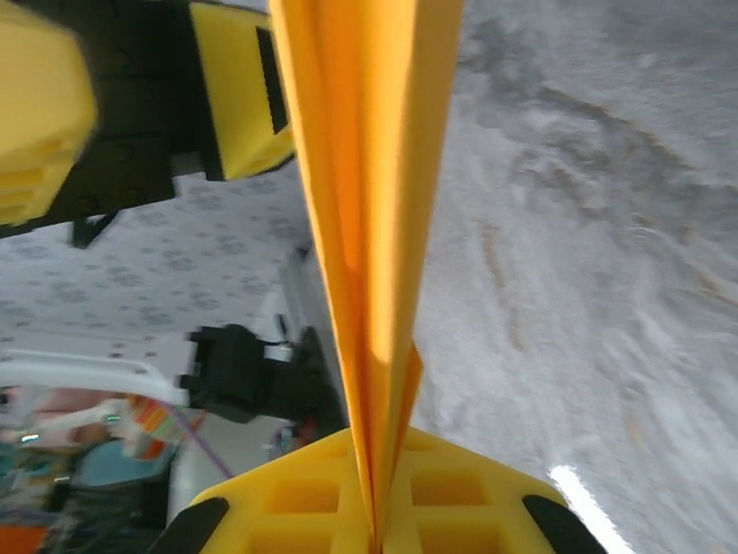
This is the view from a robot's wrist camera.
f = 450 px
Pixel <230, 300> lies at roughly 0.79 m from the camera.
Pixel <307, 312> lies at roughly 0.64 m from the camera.
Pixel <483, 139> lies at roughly 0.41 m from the camera.
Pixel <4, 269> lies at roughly 0.66 m from the camera.
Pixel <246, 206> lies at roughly 0.71 m from the camera.
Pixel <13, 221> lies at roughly 0.12 m from the camera.
